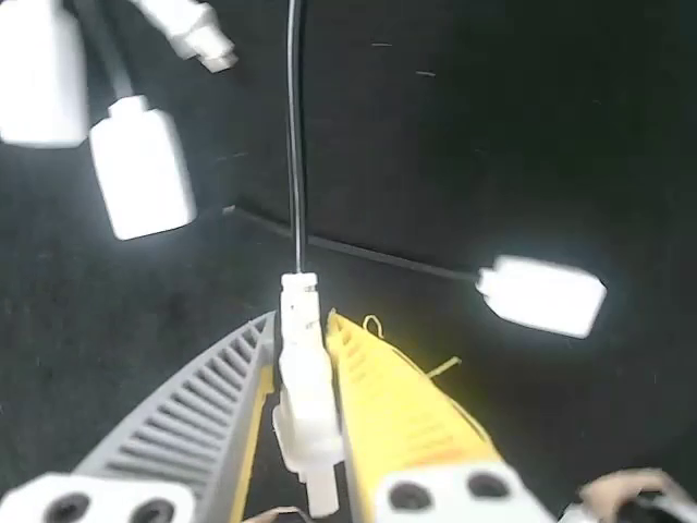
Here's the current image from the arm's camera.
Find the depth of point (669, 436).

11.2 inches

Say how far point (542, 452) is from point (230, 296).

7.7 inches

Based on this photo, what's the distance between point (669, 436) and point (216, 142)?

11.7 inches

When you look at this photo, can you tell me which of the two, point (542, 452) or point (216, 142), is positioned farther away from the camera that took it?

point (542, 452)

